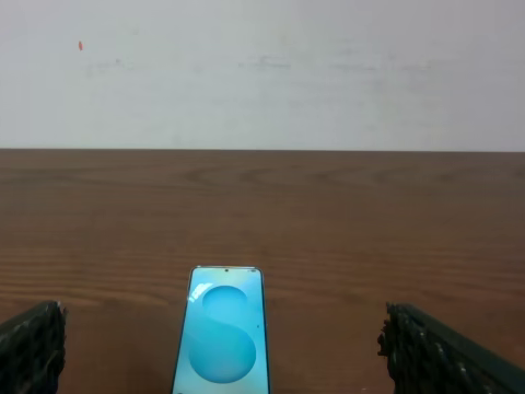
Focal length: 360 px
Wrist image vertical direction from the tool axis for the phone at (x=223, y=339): Down.
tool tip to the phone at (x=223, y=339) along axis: 131 mm.
